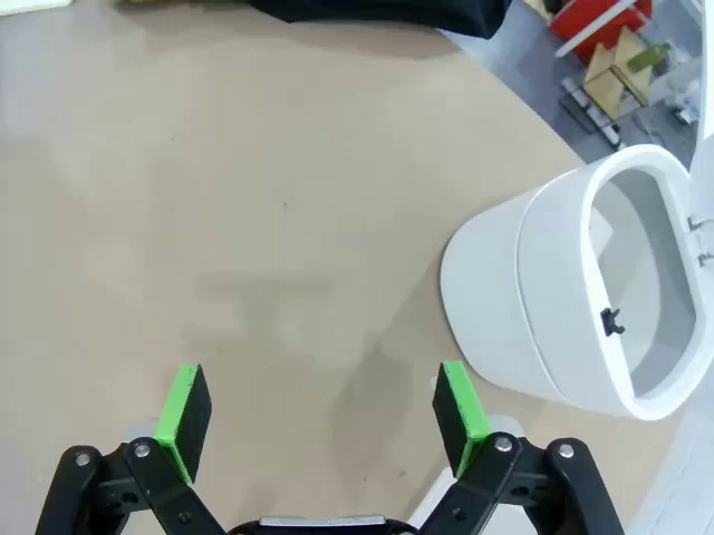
Q: Quick one: depth of the surface at (179, 350)? Round it. Reply in plain English.
A: Looks like 23 centimetres.
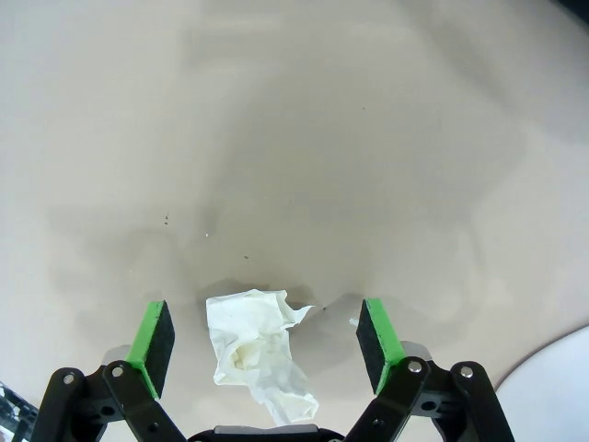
Q: Quick one: depth of the paper @ (257, 355)? Round it. Reply in plain English.
A: Looks like 14 centimetres.
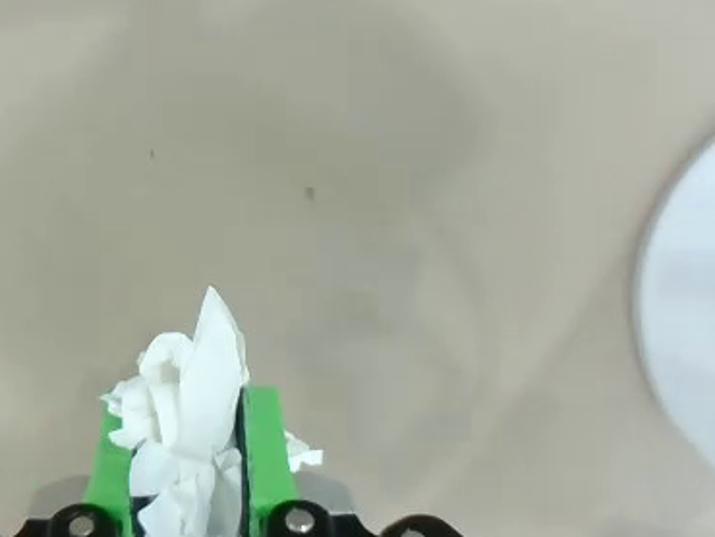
Q: Quick one: depth of the crumpled paper @ (200, 375)? Round it. Reply in plain English.
A: Looks like 13 centimetres.
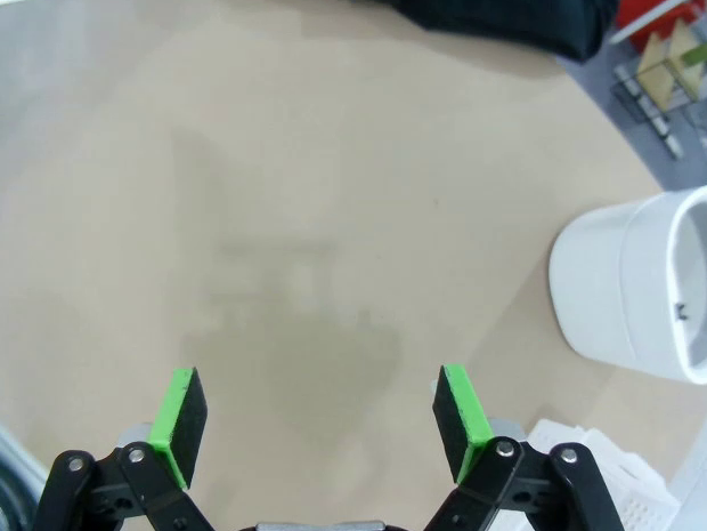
Q: Quick one: depth of the white round tub @ (630, 295)? Round it. Reply in plain English.
A: Looks like 23 centimetres.
